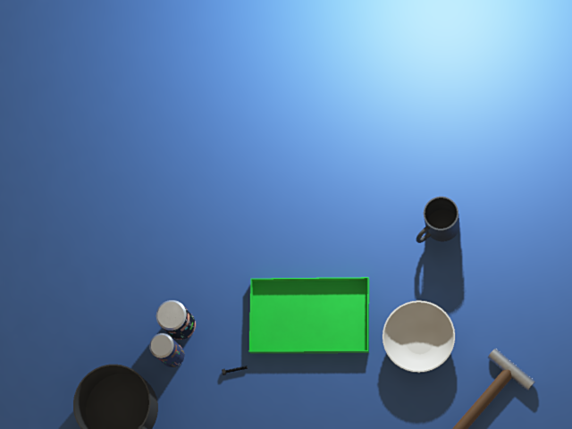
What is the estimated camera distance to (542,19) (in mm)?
3756

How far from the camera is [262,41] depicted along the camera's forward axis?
3.828 m

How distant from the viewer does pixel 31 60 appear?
389.0 cm

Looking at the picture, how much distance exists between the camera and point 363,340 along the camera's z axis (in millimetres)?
3619

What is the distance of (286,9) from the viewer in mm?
3841

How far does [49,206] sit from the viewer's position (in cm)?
379.3

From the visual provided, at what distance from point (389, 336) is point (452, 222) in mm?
293

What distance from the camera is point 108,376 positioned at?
3.670 m

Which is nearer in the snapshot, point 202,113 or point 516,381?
point 516,381

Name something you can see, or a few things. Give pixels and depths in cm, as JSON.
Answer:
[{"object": "bowl", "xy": [418, 336], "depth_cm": 360.5}]

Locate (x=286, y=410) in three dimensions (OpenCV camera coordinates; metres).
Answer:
(0.001, 0.426, 3.605)

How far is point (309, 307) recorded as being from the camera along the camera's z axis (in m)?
3.653

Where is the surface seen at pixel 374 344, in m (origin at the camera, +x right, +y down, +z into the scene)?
(0.192, 0.284, 3.617)

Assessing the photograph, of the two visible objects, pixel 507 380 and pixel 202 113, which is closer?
pixel 507 380

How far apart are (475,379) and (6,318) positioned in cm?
105.6

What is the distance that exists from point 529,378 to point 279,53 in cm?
94.0

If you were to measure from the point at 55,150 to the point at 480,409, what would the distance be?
3.735ft
